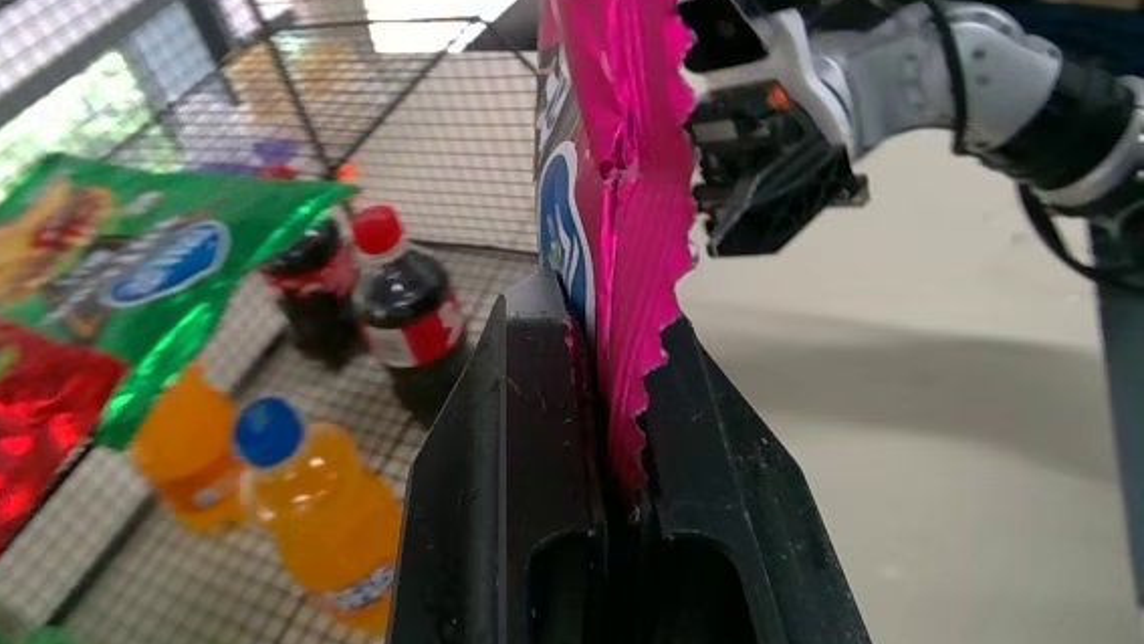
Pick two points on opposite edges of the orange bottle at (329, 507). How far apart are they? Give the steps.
True span ~ 5.2 cm
Edges: (279, 546), (374, 474)
Apparent span = sqrt((374 - 279)**2 + (546 - 474)**2) = 119 px
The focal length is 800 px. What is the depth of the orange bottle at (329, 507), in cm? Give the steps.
Depth = focal length * true span / apparent span = 800 * 5.2 / 119 = 35.0 cm
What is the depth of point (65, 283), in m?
0.322
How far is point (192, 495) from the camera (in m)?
0.455
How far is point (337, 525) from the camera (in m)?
0.359
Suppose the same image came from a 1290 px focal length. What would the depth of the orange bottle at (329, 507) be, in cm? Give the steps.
Depth = focal length * true span / apparent span = 1290 * 5.2 / 119 = 56.4 cm
